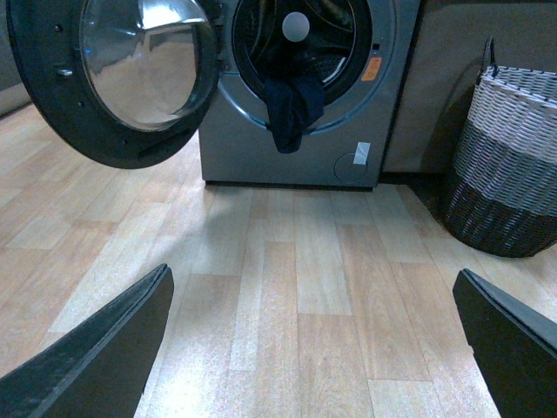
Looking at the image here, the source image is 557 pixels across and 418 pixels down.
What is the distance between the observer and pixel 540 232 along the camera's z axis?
90.0 centimetres

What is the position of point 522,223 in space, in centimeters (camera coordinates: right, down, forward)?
(63.9, 2.5, 89.9)

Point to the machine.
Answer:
[287, 165]

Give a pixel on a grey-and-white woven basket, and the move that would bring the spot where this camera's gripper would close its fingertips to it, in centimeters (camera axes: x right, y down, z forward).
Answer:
(510, 165), offset (56.6, -13.7, 75.2)

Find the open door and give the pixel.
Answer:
(113, 77)

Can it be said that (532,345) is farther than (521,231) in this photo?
No

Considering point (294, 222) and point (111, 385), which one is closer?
point (111, 385)

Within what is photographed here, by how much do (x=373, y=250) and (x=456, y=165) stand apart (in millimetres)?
363

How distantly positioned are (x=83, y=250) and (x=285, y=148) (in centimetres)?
64.0

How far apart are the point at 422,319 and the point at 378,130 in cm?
56.9

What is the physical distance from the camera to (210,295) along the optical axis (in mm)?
812

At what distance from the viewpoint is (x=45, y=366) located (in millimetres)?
64

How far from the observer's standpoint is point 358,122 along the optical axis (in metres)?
1.05

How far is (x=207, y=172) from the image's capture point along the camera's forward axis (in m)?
1.18

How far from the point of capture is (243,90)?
39.34 inches

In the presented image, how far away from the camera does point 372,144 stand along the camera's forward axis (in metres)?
1.09

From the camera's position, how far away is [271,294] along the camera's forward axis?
82.8 cm

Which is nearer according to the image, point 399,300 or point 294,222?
point 399,300

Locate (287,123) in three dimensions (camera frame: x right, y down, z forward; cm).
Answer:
(2.8, -26.5, 101.5)

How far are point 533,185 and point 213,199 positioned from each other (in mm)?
888
